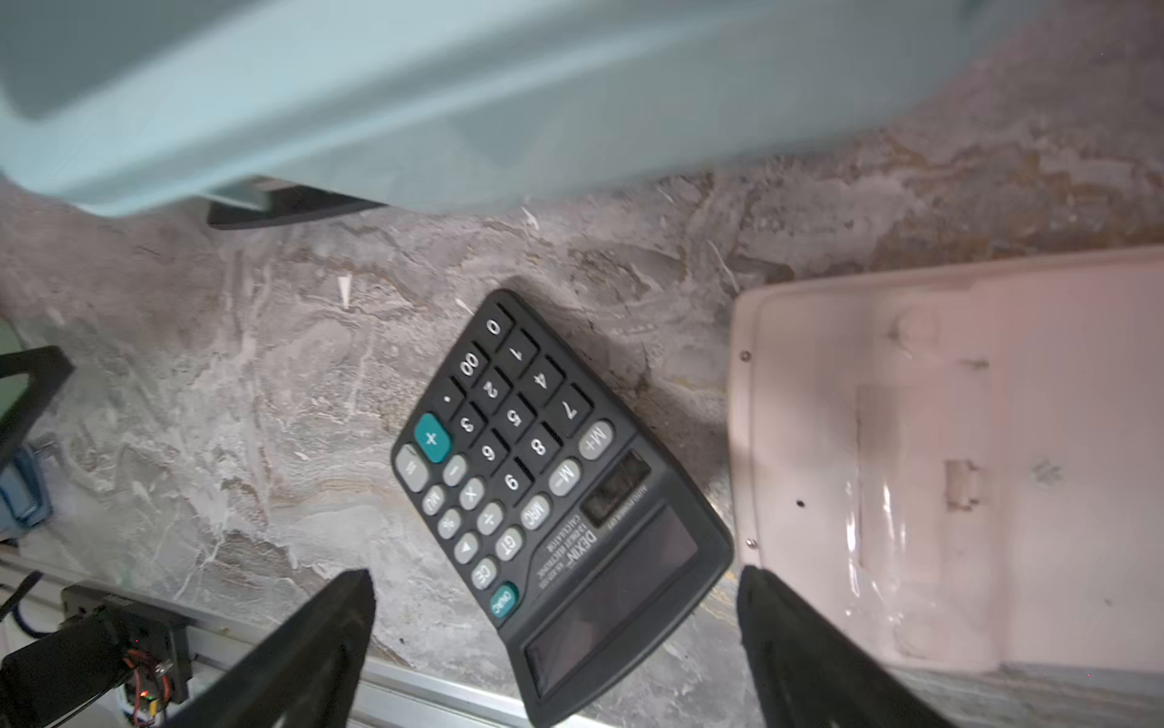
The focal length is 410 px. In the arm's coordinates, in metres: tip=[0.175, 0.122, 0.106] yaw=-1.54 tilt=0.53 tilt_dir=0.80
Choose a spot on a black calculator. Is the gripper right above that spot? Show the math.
Black calculator: pixel (584, 539)
Spot straight below the gripper: (627, 483)
Gap right in the picture ≈ -0.019 m
Gap up in the picture ≈ -0.026 m
Picture right, in the arm's axes = (cos(yaw), sin(yaw)) = (cos(-1.54), sin(-1.54)) = (0.031, -1.000)
Picture up, in the arm's axes = (-sin(yaw), cos(yaw)) = (1.000, 0.031)
Move = gap right · picture right + gap up · picture up = -0.019 · (0.031, -1.000) + (-0.026) · (1.000, 0.031) = (-0.027, 0.018) m
New position = tip + move = (0.175, 0.122) + (-0.027, 0.018) = (0.148, 0.140) m
Distance to move = √((-0.027)² + 0.018²) = 0.032 m
Lined up (within 0.02 m)? 0.032 ≥ 0.02, so no
